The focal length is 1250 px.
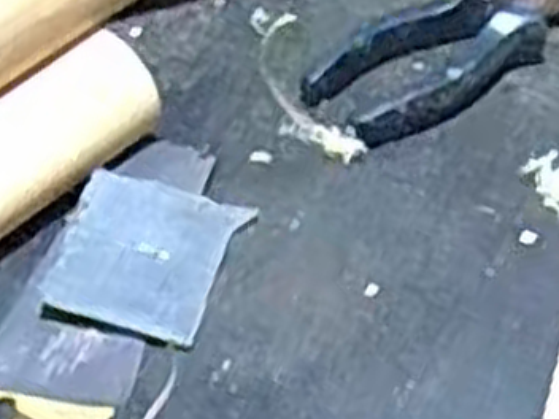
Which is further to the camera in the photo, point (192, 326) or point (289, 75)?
point (289, 75)

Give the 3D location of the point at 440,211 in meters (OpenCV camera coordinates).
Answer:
(0.063, 0.001, 0.498)

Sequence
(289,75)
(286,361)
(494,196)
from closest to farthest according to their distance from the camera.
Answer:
(286,361) < (494,196) < (289,75)

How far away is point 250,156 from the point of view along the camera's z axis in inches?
20.65

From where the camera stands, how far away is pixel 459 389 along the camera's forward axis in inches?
17.21

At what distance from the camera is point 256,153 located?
20.68 inches

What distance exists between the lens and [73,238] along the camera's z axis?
48.7 centimetres

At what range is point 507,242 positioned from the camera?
1.592ft

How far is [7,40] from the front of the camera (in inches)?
18.67

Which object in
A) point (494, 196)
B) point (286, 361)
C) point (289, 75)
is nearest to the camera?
point (286, 361)

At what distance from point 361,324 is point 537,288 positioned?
2.62 inches

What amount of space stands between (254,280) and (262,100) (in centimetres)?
10.4

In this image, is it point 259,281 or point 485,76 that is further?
point 485,76

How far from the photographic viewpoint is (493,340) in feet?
1.479

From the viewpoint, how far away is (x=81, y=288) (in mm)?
470

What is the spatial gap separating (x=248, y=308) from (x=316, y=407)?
50 mm

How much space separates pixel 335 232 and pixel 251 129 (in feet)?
0.230

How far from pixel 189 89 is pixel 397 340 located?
0.166 metres

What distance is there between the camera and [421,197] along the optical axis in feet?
1.655

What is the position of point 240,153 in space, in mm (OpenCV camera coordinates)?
(-16, -24, 526)

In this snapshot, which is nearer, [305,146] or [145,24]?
[305,146]

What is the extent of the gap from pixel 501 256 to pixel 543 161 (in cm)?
4.6

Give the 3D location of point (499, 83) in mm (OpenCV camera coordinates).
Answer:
(95, -55, 547)
